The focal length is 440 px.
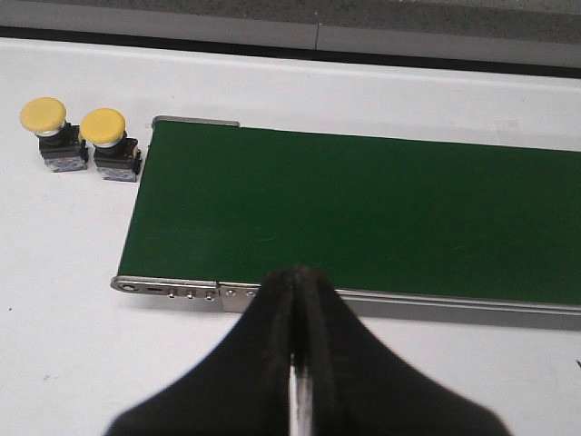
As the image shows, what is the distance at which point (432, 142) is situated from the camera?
0.428 m

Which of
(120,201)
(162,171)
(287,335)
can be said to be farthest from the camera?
(120,201)

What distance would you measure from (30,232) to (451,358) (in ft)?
1.326

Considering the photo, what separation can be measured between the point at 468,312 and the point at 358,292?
141 millimetres

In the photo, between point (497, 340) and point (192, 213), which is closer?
point (192, 213)

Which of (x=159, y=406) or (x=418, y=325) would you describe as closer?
(x=159, y=406)

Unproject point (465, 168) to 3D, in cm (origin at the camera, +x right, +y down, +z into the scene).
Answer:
(16.3, -2.7, 41.8)

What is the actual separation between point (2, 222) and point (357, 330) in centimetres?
44.2

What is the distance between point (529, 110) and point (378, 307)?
321mm

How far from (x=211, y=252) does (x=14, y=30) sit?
0.411m

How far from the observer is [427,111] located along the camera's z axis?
0.539m

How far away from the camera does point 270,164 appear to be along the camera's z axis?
40.4cm

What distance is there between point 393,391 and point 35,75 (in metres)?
0.569

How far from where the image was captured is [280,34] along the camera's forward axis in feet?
1.781

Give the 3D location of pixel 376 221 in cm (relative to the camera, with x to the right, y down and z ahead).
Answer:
(7.3, 2.0, 38.4)

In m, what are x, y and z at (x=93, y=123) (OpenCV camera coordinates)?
(-0.174, -0.065, 0.396)

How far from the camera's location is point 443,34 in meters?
0.539

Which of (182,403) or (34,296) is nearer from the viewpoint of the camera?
(182,403)

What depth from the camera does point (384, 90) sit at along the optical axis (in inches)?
21.64

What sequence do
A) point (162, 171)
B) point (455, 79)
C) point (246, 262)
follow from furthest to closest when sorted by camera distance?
1. point (455, 79)
2. point (162, 171)
3. point (246, 262)

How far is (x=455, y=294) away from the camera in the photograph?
14.02 inches

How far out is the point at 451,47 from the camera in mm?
558

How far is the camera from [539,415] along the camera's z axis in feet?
1.259
